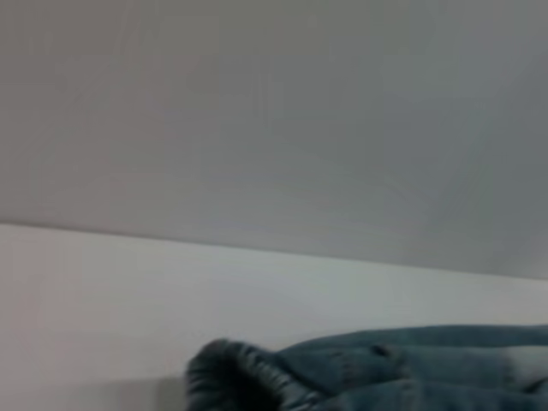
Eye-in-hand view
[request] Determine whether point column 405, row 138 is positioned at a distance of less than 17 cm from the camera.
[A] Yes [B] No
[reply] B
[request] Judging by depth only, is point column 296, row 265 nearer to the viewer than point column 391, row 109?
[A] Yes [B] No
[reply] B
[request] How much depth separates point column 282, row 14 from point column 351, row 157?
[A] 2.0 cm [B] 4.4 cm [C] 20.6 cm [D] 9.5 cm
[reply] D
[request] How far from the camera would you say point column 87, row 98 is?
[A] 30.2 cm [B] 14.9 cm [C] 61.0 cm
[reply] A
[request] Checking: how far is point column 296, row 265 from point column 405, row 138?
[A] 7.3 cm [B] 13.6 cm [C] 25.3 cm
[reply] B
[request] Tell me the distance between point column 391, row 109 and point column 368, row 59.
[A] 4.8 cm [B] 1.9 cm [C] 3.0 cm [D] 7.7 cm
[reply] A
